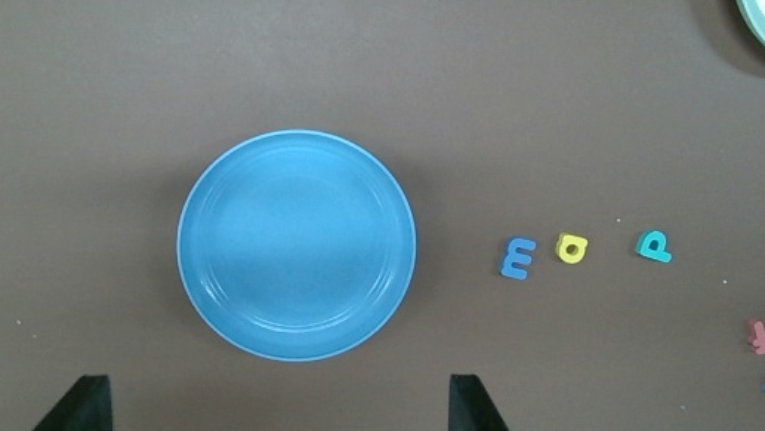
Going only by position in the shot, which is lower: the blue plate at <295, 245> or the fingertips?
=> the fingertips
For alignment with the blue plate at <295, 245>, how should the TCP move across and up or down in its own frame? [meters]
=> 0.010 meters left / 0.030 meters down
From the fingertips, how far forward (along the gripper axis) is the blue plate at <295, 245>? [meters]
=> roughly 0.328 meters
